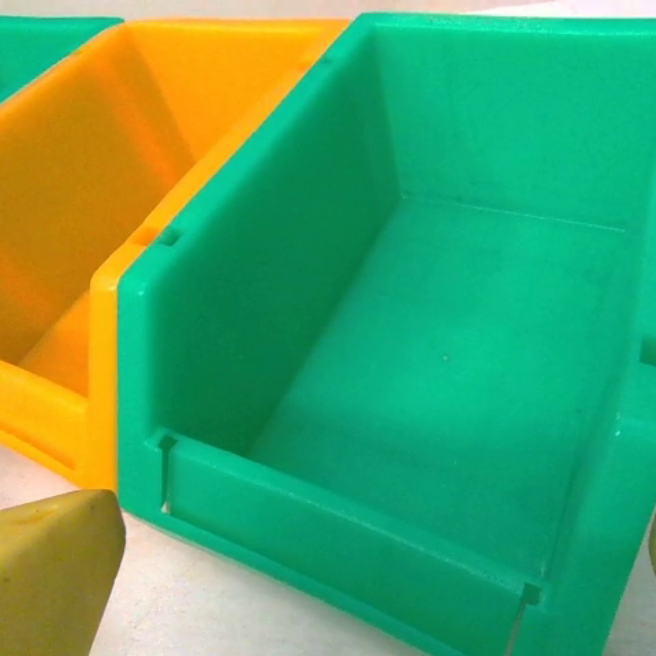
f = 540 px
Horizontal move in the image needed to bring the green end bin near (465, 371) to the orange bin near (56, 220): left.
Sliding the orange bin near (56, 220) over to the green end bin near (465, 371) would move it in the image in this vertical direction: down.
